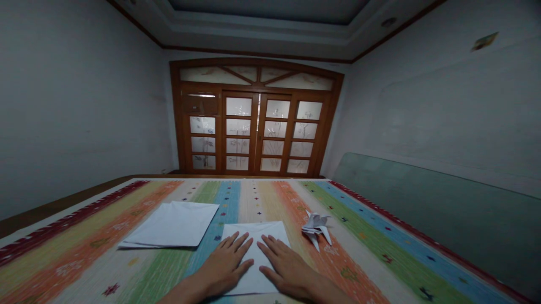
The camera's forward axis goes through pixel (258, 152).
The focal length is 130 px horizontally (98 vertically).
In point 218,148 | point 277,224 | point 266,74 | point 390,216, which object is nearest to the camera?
point 277,224

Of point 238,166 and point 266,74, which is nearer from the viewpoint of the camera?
point 266,74

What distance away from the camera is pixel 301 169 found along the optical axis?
268.8 cm

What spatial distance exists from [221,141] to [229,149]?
0.848 feet

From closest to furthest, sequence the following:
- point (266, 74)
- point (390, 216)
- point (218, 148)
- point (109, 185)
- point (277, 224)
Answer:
1. point (277, 224)
2. point (390, 216)
3. point (109, 185)
4. point (266, 74)
5. point (218, 148)

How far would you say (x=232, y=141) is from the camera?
2.36 meters

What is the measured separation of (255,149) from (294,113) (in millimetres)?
1042

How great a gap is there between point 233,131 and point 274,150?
34.49 inches

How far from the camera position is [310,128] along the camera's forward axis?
2337 millimetres

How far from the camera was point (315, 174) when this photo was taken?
274.0 cm

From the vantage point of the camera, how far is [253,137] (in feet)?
7.72

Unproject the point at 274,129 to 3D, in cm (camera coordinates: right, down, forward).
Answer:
(27.4, -54.6, 232.0)

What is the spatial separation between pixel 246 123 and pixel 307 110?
107.2cm

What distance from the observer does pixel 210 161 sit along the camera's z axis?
2478mm

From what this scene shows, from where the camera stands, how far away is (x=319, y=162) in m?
2.58

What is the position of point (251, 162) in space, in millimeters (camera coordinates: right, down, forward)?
(-144, 234, 2514)

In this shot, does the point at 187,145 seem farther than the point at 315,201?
Yes

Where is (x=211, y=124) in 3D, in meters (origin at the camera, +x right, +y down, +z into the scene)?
(-0.863, -0.673, 2.387)

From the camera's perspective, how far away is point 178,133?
2337mm

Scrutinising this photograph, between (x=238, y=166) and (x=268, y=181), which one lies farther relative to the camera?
(x=238, y=166)

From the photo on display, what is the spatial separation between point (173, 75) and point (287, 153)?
243.6cm

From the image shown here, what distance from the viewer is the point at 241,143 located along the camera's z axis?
2380 millimetres

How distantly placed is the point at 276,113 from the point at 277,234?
2.13m
